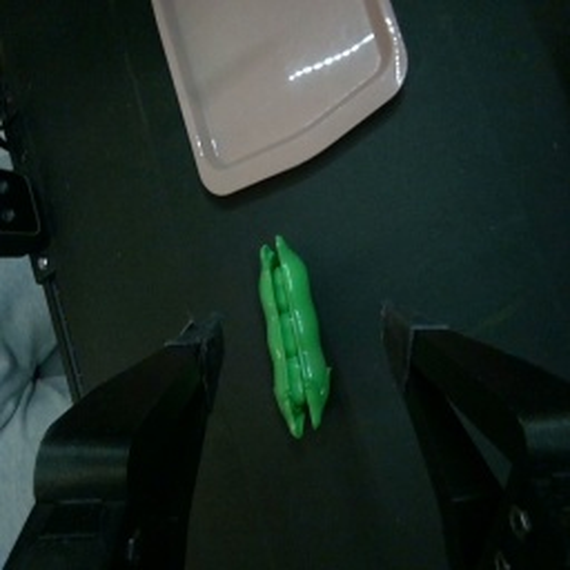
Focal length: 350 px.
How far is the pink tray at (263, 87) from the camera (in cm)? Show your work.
Physical span ≈ 15.6 cm
Edge pixels: (181, 100), (400, 40)
Span in pixels = √((400 - 181)² + (100 - 40)²) = 227 px
Distance = focal length × physical span / span in pixels = 350 × 15.6 / 227 = 24.1 cm
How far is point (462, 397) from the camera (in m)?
0.092
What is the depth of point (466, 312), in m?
0.217
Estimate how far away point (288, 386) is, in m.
0.215
